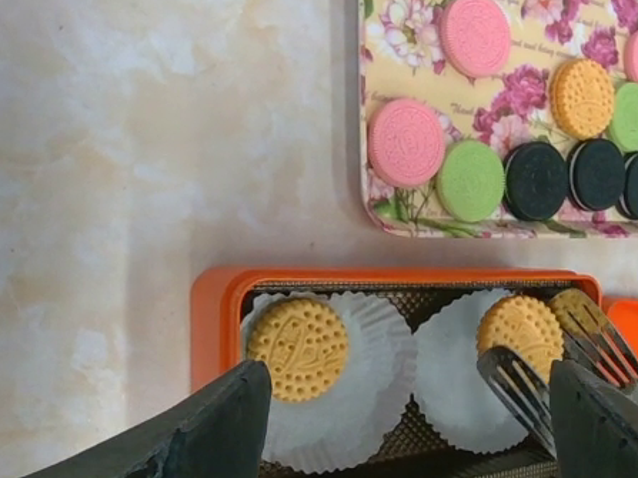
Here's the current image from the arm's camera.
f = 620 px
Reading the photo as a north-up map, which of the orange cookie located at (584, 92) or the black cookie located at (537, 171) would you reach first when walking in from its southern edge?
the black cookie
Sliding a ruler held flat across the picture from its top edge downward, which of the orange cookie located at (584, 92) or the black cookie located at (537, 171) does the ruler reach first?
the orange cookie
